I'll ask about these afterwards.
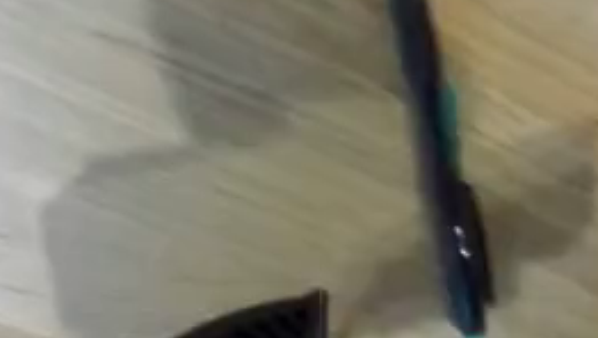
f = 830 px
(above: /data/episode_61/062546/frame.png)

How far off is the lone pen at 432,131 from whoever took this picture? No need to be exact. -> The lone pen at 432,131 has a depth from the camera of 27 cm.
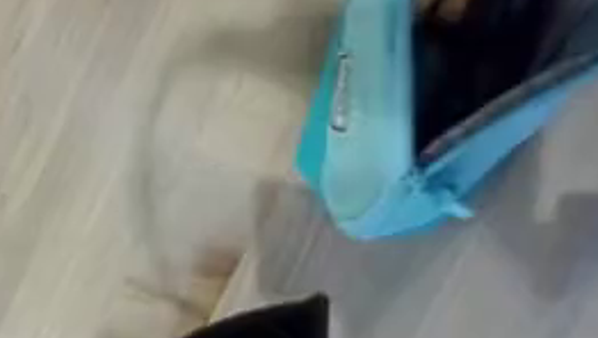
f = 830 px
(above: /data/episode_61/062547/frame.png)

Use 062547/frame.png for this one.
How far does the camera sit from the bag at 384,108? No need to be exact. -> The distance from the camera to the bag at 384,108 comes out to 34 cm.
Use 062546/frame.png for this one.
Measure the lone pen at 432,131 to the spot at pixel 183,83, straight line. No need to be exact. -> Measured point to point, the lone pen at 432,131 and the spot at pixel 183,83 are 8 cm apart.
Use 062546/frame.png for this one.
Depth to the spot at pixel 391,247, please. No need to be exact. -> The spot at pixel 391,247 appears at a camera distance of 29 cm.
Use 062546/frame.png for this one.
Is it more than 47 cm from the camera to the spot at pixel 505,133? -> nope
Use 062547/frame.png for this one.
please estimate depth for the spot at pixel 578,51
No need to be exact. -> The distance between the lens and the spot at pixel 578,51 is 33 cm.
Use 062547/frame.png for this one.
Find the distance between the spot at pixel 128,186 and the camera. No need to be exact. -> The depth of the spot at pixel 128,186 is 41 cm.
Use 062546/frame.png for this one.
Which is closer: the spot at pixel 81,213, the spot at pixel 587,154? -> When the spot at pixel 81,213 and the spot at pixel 587,154 are compared by distance to the camera, the closer is the spot at pixel 81,213.
